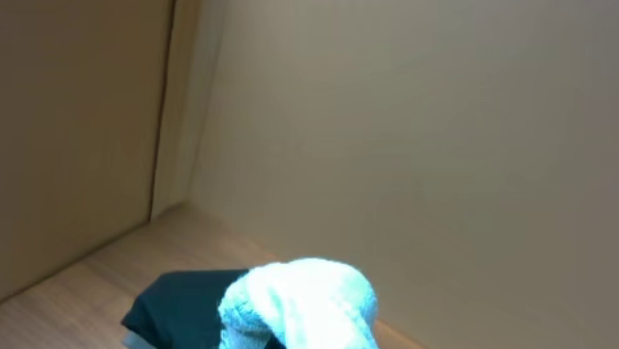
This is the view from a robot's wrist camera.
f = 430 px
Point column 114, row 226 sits 79.3 centimetres from the camera.
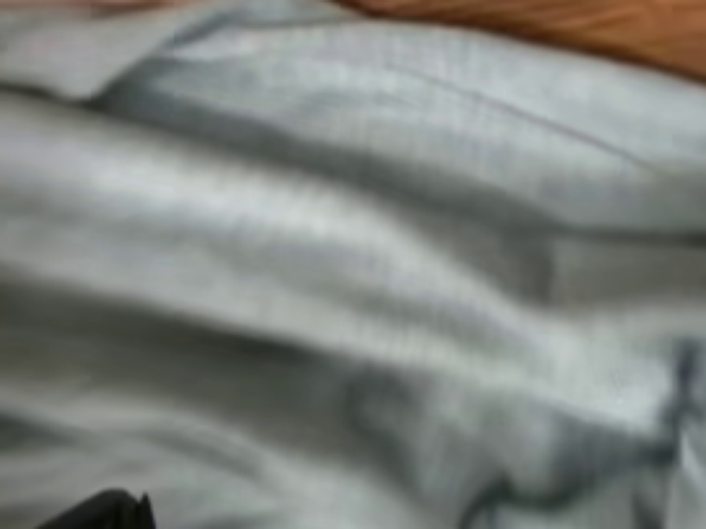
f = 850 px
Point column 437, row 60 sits 16.8 centimetres from the camera.
